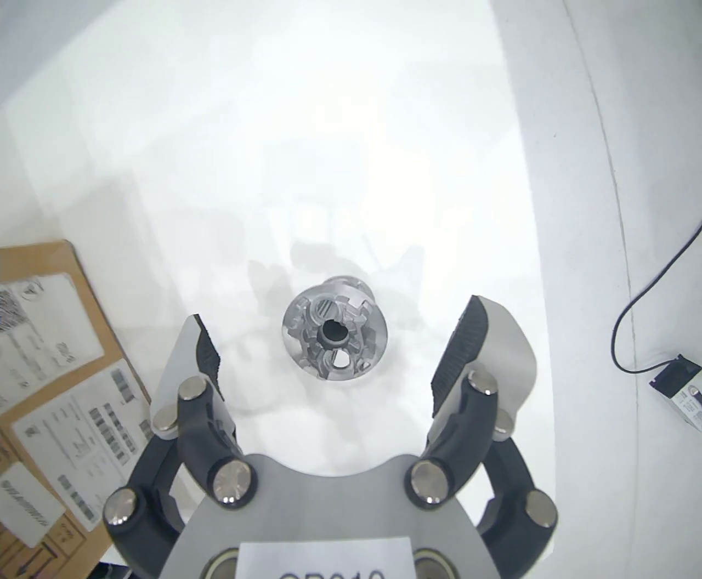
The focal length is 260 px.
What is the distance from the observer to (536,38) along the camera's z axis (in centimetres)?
53.2

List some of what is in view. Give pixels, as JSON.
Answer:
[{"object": "counter", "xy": [329, 137]}, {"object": "spool", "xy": [333, 335]}]

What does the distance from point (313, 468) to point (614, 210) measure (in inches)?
33.39

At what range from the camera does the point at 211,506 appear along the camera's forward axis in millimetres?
60

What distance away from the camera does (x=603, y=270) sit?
0.61 meters

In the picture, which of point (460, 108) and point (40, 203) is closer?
point (460, 108)

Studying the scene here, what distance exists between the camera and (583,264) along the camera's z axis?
622 mm

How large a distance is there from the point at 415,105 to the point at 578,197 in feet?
2.28

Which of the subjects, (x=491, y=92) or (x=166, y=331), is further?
(x=166, y=331)

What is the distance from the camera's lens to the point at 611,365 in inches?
26.27

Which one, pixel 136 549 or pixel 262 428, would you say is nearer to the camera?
pixel 136 549

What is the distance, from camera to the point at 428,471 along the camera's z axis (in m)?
0.06

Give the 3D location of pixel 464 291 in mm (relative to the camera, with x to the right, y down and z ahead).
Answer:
(90, -3, 187)

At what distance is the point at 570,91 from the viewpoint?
1.788 ft

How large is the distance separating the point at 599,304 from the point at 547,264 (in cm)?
17.3

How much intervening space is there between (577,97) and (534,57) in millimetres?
136

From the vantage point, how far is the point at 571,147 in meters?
0.57

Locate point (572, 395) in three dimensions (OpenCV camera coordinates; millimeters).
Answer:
(661, 273, 709)
